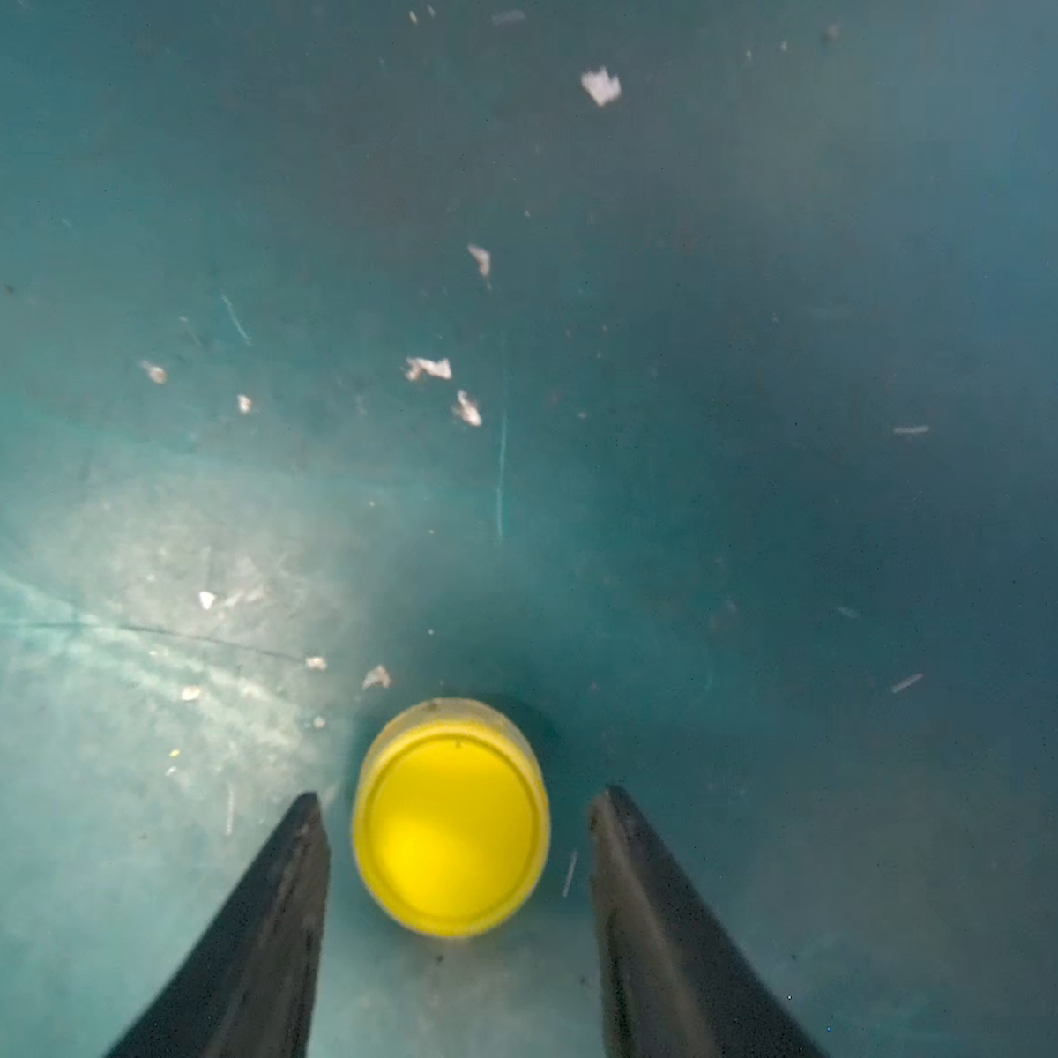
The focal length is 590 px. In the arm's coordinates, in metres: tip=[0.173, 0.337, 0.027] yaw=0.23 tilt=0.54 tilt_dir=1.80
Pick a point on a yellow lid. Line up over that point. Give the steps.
Yellow lid: at (449, 818)
Going straight down, the gripper lands at: (450, 835)
Offset right in the picture ~ 0.001 m
Offset up in the picture ~ 0.003 m
Picture right, in the arm's axes = (cos(yaw), sin(yaw)) = (cos(0.23), sin(0.23)) = (0.974, 0.228)
Picture up, in the arm's axes = (-sin(yaw), cos(yaw)) = (-0.228, 0.974)
Move = offset right * picture right + offset up * picture up = 0.001 * (0.974, 0.228) + 0.003 * (-0.228, 0.974) = (0.000, 0.003) m
Target = tip + move = (0.173, 0.337) + (0.000, 0.003) = (0.173, 0.340) m
Length of the move = sqrt(0.000**2 + 0.003**2) = 0.003 m
Lined up before the move (within 0.02 m)? 0.003 < 0.02, so yes
